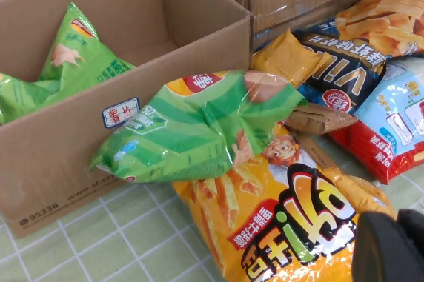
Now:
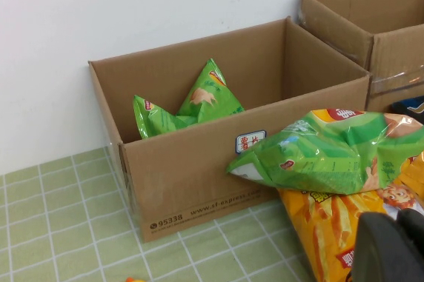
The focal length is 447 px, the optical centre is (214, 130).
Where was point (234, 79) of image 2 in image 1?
[107, 23]
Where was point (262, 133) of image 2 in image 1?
[133, 101]
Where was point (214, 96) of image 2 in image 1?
[79, 53]
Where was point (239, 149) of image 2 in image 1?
[109, 124]
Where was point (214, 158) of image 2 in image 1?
[79, 139]
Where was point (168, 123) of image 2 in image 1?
[23, 97]
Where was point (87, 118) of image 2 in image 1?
out of view
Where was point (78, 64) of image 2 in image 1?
out of view
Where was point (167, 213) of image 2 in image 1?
[37, 206]
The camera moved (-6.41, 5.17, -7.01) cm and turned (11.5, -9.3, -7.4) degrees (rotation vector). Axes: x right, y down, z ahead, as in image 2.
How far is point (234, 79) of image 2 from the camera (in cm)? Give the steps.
Match in image 1: (107, 23)
Lens distortion: small
Corrected for the turn = (107, 23) rotated by (-11.5, 9.3, 7.4) degrees = (192, 108)
Parallax in x = 192 - 234 = -42 px
Pixels from centre = 192 - 214 = -22 px
Depth = (focal length · move right - pixels from centre · move ahead) / parallax = (447 · (-6.41) - (-22) · (-7.01)) / (-42) = (-2865.27 - 154.22) / (-42) = -3019.49 / (-42) = 71.9 cm
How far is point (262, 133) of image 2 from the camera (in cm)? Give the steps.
Match in image 1: (133, 101)
Lens distortion: small
Corrected for the turn = (133, 101) rotated by (-11.5, 9.3, 7.4) degrees = (205, 185)
Parallax in x = 205 - 262 = -57 px
Pixels from centre = 205 - 214 = -9 px
Depth = (focal length · move right - pixels from centre · move ahead) / parallax = (447 · (-6.41) - (-9) · (-7.01)) / (-57) = (-2865.27 - 63.09) / (-57) = -2928.36 / (-57) = 51.4 cm
